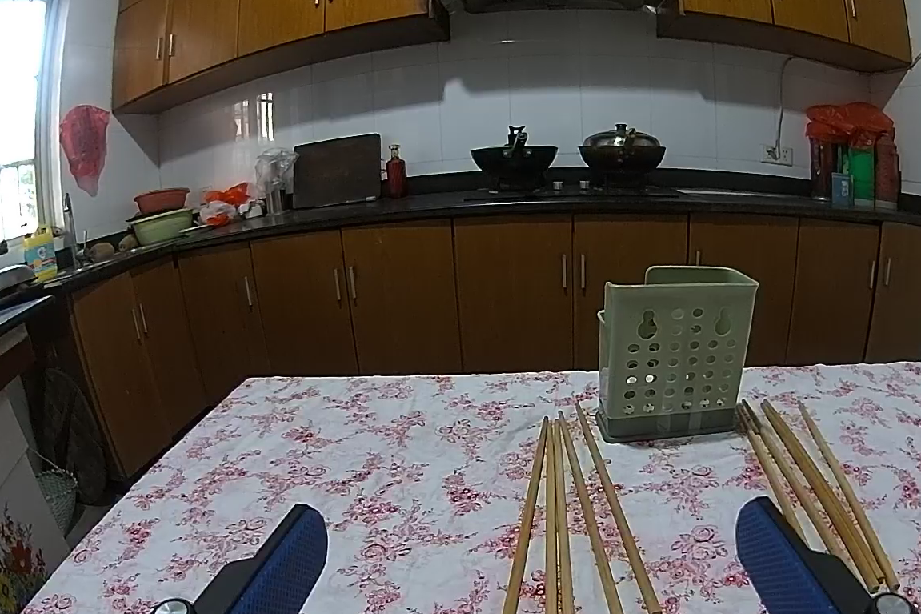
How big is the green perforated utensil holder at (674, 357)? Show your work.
Actual size ≈ 15.5 cm
Edges: (675, 437), (678, 266)
Size in pixels = √((678 − 675)² + (437 − 266)²) = 171 px
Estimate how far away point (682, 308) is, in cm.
38.1
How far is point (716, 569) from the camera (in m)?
0.28
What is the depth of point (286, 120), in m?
1.85
